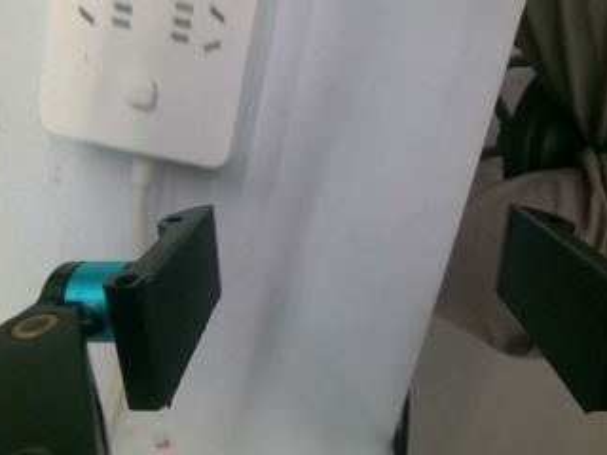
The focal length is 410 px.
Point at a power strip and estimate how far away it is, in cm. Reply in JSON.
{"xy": [154, 78], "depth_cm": 18.2}
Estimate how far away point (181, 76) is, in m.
0.18
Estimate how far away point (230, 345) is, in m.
0.24
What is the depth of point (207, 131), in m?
0.19
